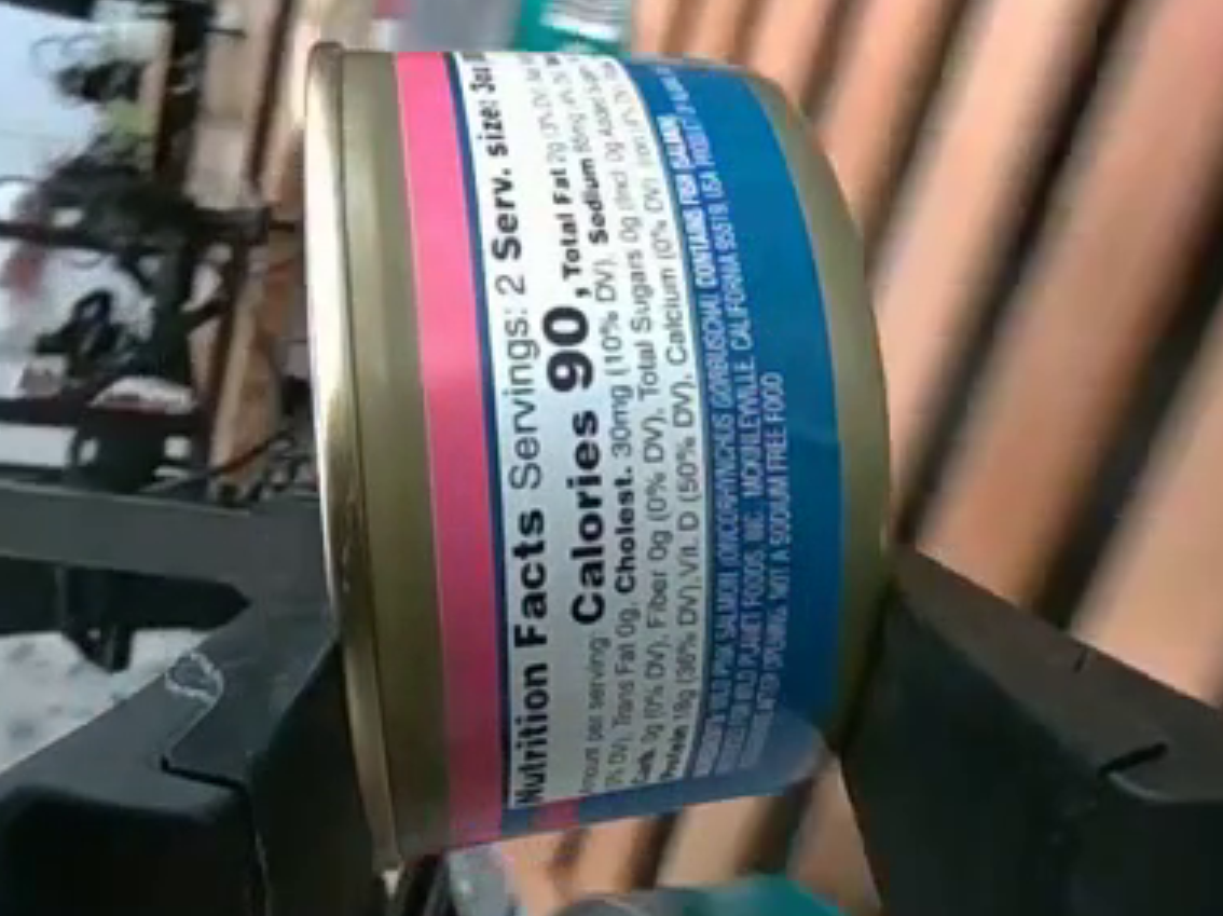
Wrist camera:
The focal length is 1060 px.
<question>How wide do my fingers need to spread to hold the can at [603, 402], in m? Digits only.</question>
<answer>0.04</answer>
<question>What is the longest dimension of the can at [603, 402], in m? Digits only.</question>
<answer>0.07</answer>
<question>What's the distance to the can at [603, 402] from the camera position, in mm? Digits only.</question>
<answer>77</answer>
